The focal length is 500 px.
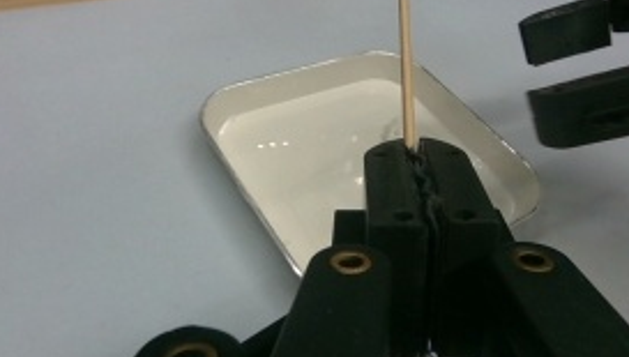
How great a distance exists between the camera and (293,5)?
39.2 cm

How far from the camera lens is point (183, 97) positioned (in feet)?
1.002

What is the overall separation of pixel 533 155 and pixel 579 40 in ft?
0.304

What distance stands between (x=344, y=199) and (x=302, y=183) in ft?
0.078

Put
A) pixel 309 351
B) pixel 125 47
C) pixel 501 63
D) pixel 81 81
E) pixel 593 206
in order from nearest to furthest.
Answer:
pixel 309 351
pixel 593 206
pixel 81 81
pixel 125 47
pixel 501 63

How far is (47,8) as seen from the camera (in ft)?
1.147

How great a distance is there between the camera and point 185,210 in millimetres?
250

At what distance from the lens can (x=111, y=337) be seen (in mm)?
206

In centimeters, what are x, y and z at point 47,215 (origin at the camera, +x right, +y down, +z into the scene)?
(-12.1, 1.7, 24.0)

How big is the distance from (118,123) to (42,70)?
0.065 metres

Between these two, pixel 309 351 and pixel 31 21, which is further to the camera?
pixel 31 21

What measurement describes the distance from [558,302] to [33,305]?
0.210 meters

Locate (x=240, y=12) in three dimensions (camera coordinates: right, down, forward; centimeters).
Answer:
(-5.4, -12.3, 37.5)

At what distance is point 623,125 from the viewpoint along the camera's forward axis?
6.55 inches

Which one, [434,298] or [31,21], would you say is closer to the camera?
[434,298]

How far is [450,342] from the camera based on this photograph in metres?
0.082

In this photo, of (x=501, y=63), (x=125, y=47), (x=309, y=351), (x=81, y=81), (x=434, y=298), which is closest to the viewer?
(x=309, y=351)

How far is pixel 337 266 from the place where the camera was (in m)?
0.072

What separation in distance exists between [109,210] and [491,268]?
21.2 centimetres

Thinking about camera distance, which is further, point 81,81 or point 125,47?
point 125,47

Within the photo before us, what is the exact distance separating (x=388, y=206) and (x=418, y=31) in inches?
13.38

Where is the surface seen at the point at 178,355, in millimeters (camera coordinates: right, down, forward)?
(-16, 21, 62)

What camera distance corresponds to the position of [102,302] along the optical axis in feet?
0.706
